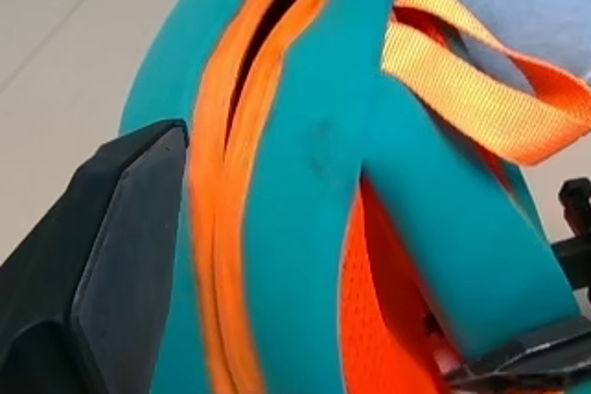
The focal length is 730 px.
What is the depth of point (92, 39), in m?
0.626
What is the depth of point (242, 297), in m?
0.185
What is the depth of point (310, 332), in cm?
18.2
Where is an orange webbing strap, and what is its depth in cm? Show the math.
Pixel: (523, 126)
Opposite edges: (393, 22), (573, 140)
Size in pixels = √((573 − 393)² + (140 − 22)²) = 215 px
Physical size ≈ 6.5 cm
Distance = focal length × physical size ÷ size in pixels = 730 × 6.5 ÷ 215 = 22.1 cm
